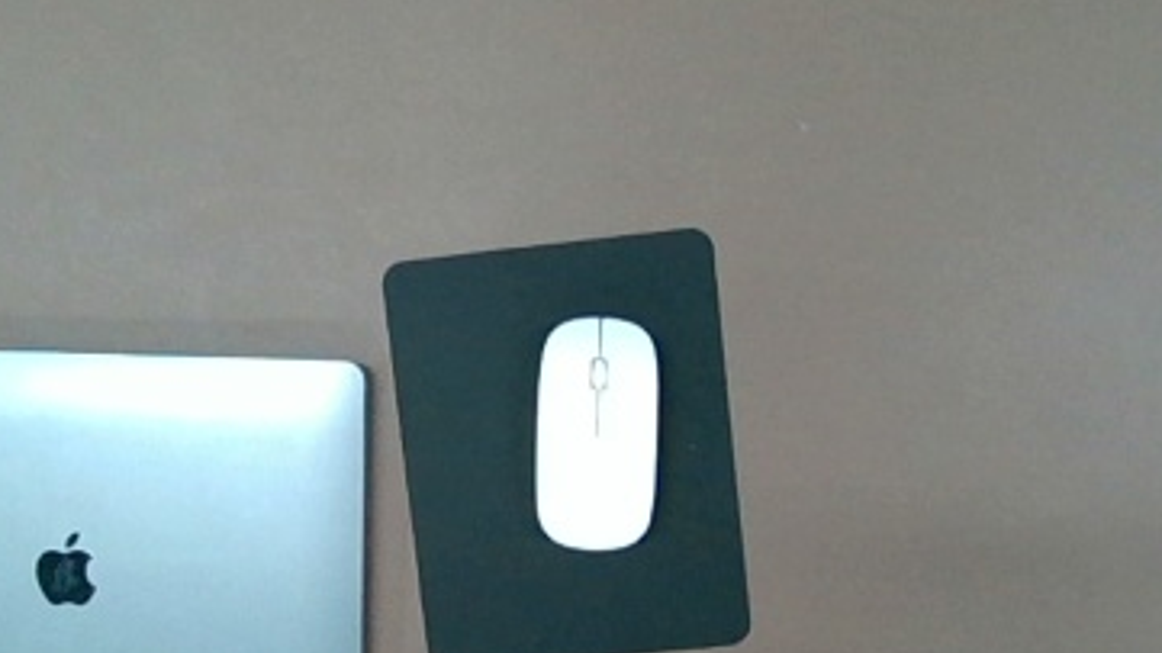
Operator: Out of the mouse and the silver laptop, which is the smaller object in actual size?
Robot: The mouse.
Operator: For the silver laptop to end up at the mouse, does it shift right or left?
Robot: Right.
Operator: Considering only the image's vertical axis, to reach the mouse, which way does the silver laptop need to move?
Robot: Up.
